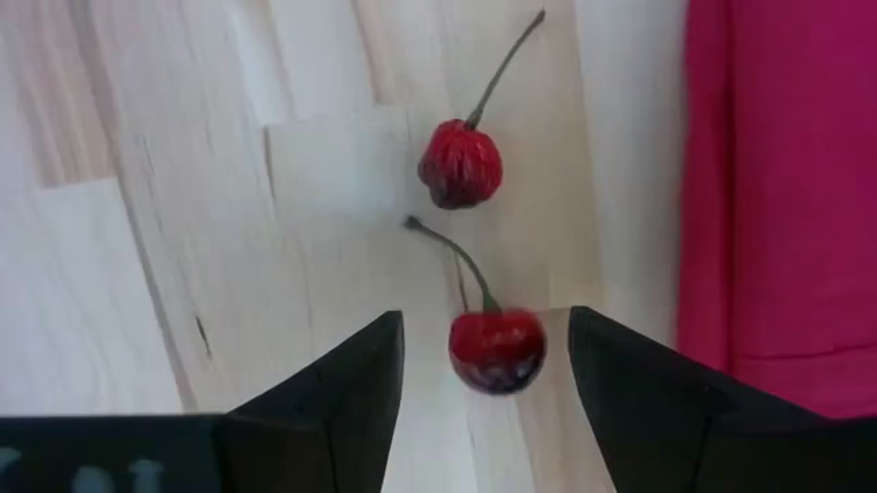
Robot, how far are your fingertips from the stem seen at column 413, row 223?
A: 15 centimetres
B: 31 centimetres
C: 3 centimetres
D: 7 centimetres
C
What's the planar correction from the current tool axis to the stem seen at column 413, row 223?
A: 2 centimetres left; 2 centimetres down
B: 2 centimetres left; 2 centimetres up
B
